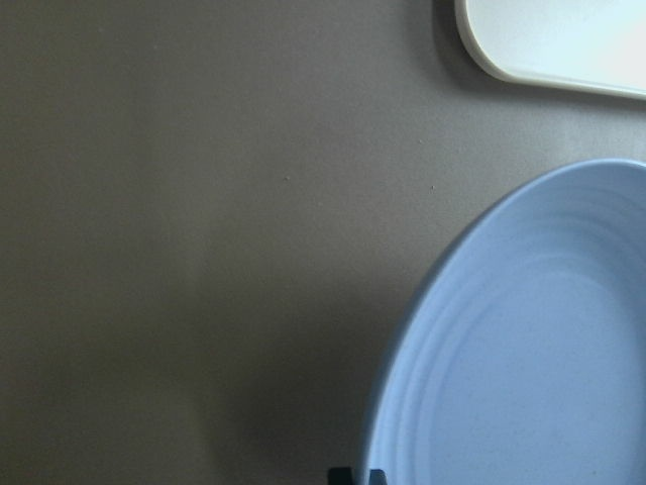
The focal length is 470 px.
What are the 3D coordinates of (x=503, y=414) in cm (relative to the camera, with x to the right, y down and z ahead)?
(7.3, 6.9, 19.0)

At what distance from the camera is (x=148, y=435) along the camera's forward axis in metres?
0.18

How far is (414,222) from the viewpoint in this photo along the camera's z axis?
227 mm

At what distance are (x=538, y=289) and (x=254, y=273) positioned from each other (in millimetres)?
116

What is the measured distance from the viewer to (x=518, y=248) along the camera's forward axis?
179 millimetres

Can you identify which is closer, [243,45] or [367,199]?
[243,45]

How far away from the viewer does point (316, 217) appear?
20.6 centimetres

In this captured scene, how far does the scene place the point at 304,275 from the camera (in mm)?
204

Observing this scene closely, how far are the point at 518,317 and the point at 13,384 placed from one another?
0.618 feet

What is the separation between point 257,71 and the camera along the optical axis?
0.19 metres

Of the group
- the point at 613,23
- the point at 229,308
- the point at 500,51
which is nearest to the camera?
the point at 229,308

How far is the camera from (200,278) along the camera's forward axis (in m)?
0.19

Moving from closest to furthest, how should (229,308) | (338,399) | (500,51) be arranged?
1. (229,308)
2. (338,399)
3. (500,51)

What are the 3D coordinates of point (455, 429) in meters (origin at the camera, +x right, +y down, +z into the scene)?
(0.051, 0.071, 0.181)

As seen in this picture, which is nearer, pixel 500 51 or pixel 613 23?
pixel 500 51

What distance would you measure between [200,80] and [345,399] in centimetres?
15.0

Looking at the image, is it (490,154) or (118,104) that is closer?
(118,104)

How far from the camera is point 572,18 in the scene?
0.27 metres

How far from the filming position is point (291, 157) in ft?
0.66

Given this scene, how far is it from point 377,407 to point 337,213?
0.09m

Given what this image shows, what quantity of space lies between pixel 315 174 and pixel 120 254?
0.09 meters

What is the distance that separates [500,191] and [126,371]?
0.647 ft

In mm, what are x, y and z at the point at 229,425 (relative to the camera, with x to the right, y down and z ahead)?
(-38, 74, 192)
